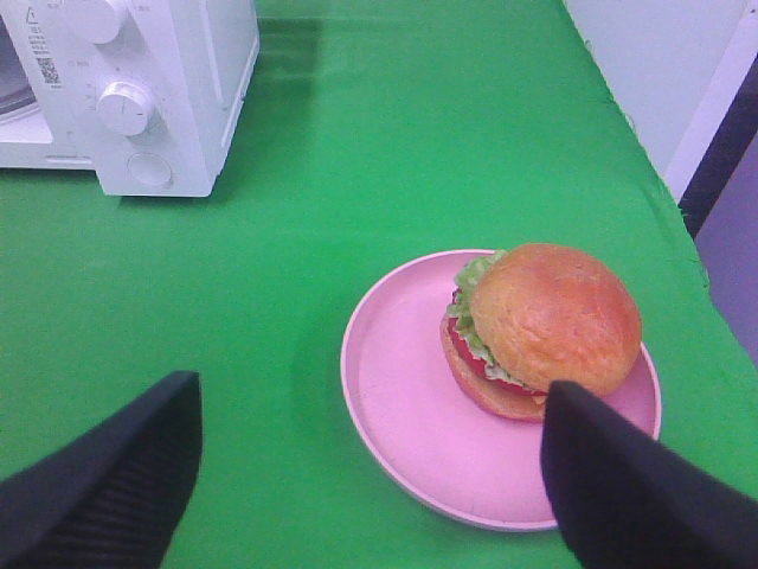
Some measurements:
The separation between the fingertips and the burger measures 22.8 centimetres.
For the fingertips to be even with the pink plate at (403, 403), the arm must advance 22.6 centimetres.
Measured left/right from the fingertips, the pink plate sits 2.0 centimetres to the right.
